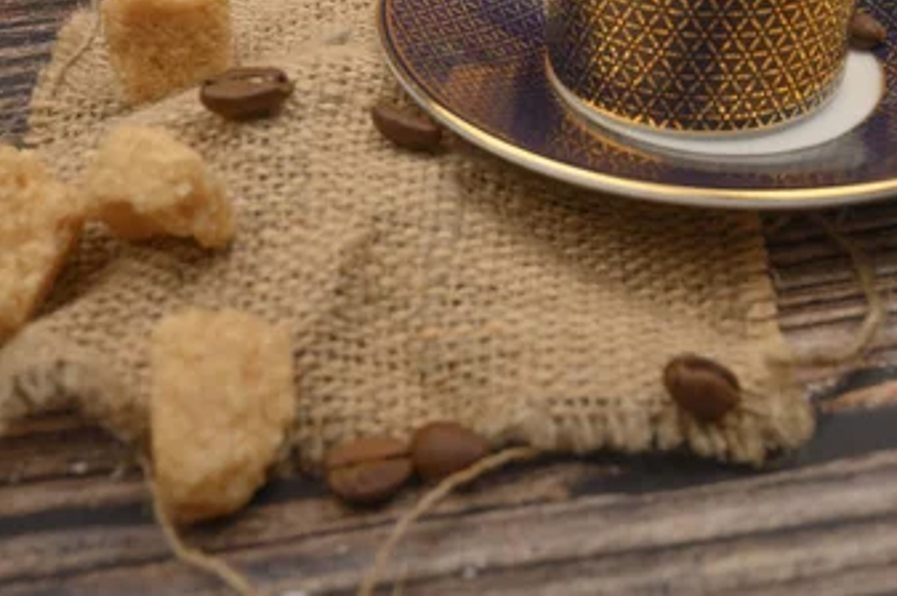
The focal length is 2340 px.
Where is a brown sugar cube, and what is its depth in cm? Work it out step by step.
Position in the image: (216, 408)
Edge pixels: (200, 517), (230, 309)
Size in pixels = sqrt((230 - 200)^2 + (517 - 309)^2) = 210 px
True size: about 3.1 cm
Depth = focal length * true size / size in pixels = 2340 * 3.1 / 210 = 34.5 cm
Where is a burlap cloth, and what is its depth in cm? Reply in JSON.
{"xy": [376, 272], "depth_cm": 38.2}
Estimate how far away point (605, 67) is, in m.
0.406
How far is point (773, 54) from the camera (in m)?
0.402
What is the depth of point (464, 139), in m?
0.404
